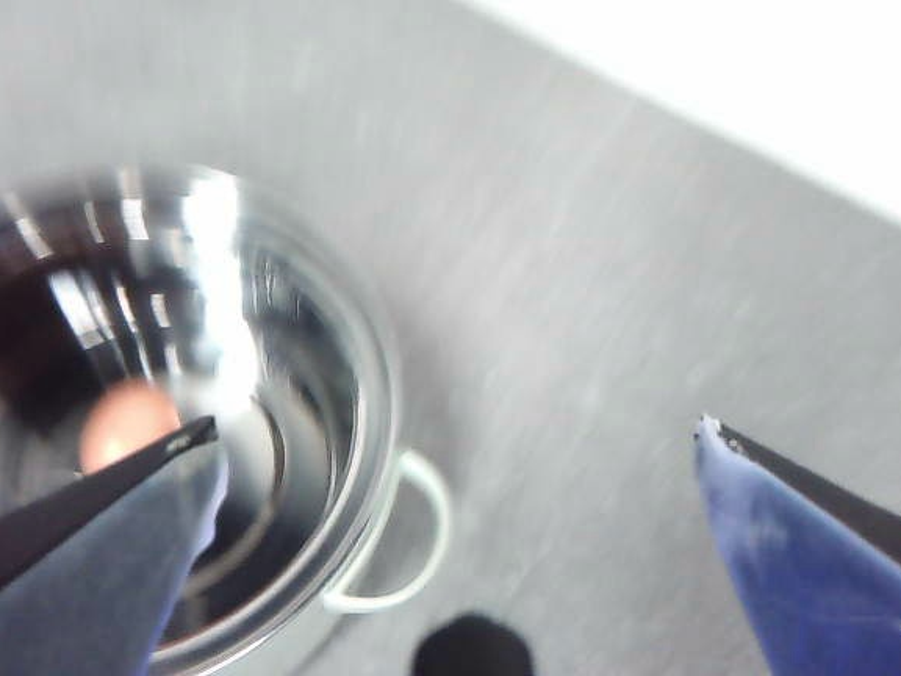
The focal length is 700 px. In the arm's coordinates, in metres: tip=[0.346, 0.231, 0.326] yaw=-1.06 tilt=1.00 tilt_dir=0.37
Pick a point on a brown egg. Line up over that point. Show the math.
Brown egg: at (124, 423)
Spot straight below the gripper: (326, 673)
Offset right in the image ≈ -0.117 m
Offset up in the image ≈ 0.094 m
Image right, in the arm's axes = (cos(yaw), sin(yaw)) = (cos(-1.06), sin(-1.06)) = (0.489, -0.872)
Image up, in the arm's axes = (-sin(yaw), cos(yaw)) = (0.872, 0.489)
Move = offset right × image right + offset up × image up = -0.117 × (0.489, -0.872) + 0.094 × (0.872, 0.489) = (0.025, 0.148) m
Target = tip + move = (0.346, 0.231) + (0.025, 0.148) = (0.371, 0.379) m
Distance to move = √(0.025² + 0.148²) = 0.150 m
Lined up before moving (within 0.02 m)? 0.150 ≥ 0.02, so no
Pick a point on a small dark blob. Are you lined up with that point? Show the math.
Small dark blob: at (471, 647)
Spot straight below the gripper: (326, 673)
Offset right in the image ≈ 0.079 m
Offset up in the image ≈ 0.016 m
Image right, in the arm's axes = (cos(yaw), sin(yaw)) = (cos(-1.06), sin(-1.06)) = (0.489, -0.872)
Image up, in the arm's axes = (-sin(yaw), cos(yaw)) = (0.872, 0.489)
Move = offset right × image right + offset up × image up = 0.079 × (0.489, -0.872) + 0.016 × (0.872, 0.489) = (0.053, -0.061) m
Target = tip + move = (0.346, 0.231) + (0.053, -0.061) = (0.399, 0.170) m
Distance to move = √(0.053² + (-0.061)²) = 0.081 m
Lined up (within 0.02 m)? 0.081 ≥ 0.02, so no
